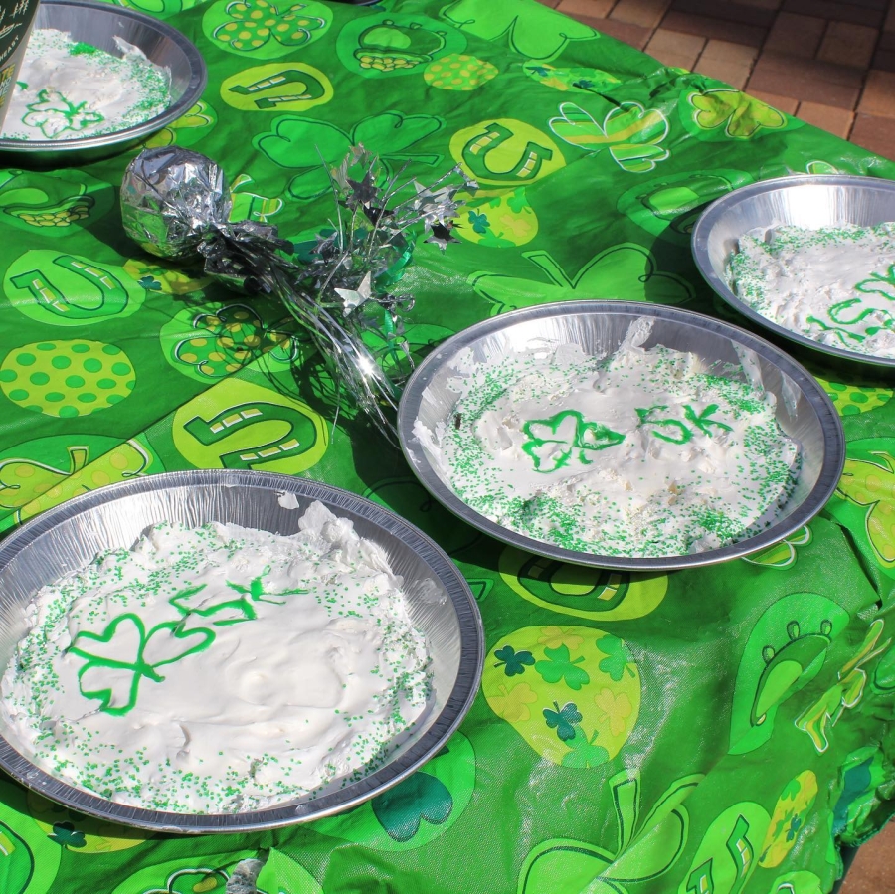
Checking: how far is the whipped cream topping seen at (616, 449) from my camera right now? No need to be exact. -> 77 cm
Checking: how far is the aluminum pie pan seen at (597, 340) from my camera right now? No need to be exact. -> 85 cm
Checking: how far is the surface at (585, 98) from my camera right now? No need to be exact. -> 108 cm
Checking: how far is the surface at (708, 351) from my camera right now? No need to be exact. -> 83 cm
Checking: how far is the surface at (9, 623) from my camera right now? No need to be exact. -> 68 cm
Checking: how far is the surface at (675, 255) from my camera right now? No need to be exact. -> 94 cm
